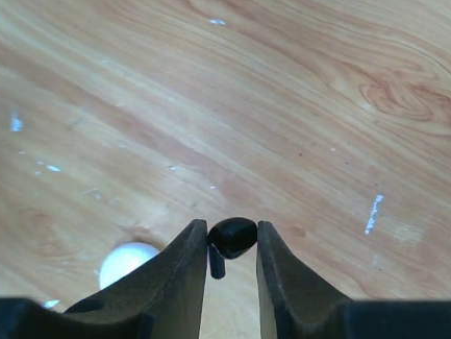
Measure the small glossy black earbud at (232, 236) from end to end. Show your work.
True size ≈ 2.2 cm
Edges: (209, 261), (249, 219)
Apparent size = √((249 − 209)² + (261 − 219)²) = 58 px
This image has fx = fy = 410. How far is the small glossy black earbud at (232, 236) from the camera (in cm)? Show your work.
Depth = focal length × true size ÷ apparent size = 410 × 2.2 ÷ 58 = 15.6 cm
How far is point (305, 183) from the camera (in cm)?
25.9
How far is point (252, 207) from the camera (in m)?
0.266
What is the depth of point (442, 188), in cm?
24.7
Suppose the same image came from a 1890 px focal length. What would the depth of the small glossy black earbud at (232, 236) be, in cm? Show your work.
Depth = focal length × true size ÷ apparent size = 1890 × 2.2 ÷ 58 = 71.7 cm
